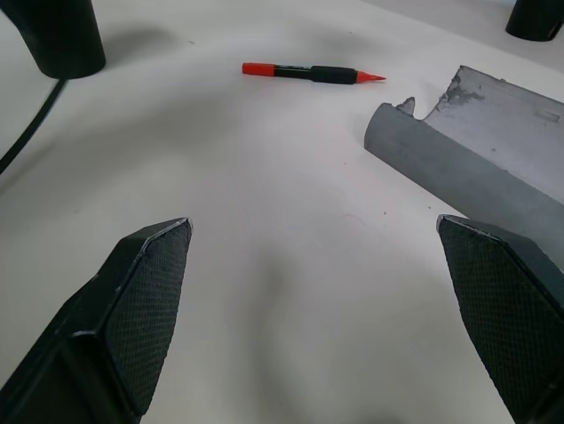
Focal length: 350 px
(1) I want to know how far pixel x=425, y=135 is from the camera. (in millimeters)
Solution: The distance between the lens and pixel x=425, y=135 is 226 mm.
(2) Find the depth of pixel x=146, y=272. (in millimeters)
Solution: Pixel x=146, y=272 appears at a camera distance of 69 mm.
(3) Pixel x=266, y=306 further away than pixel x=509, y=297?
Solution: Yes
